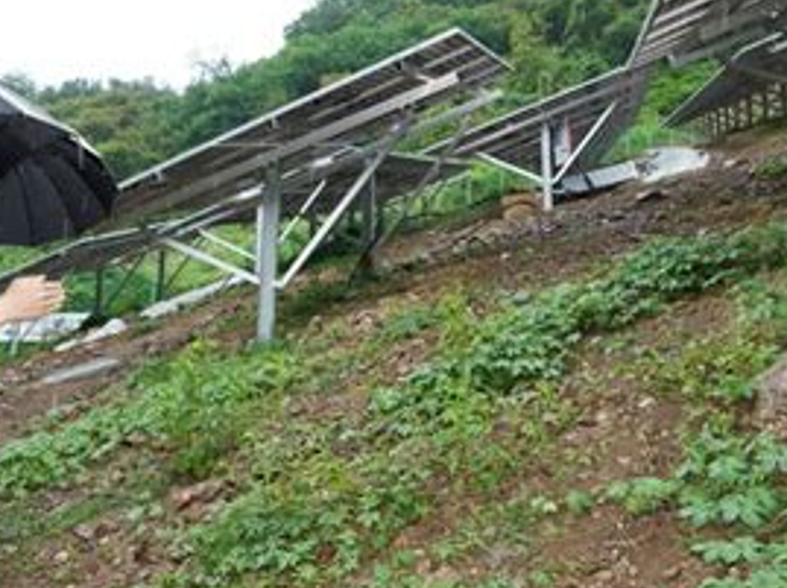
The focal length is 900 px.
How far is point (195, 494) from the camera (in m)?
5.113
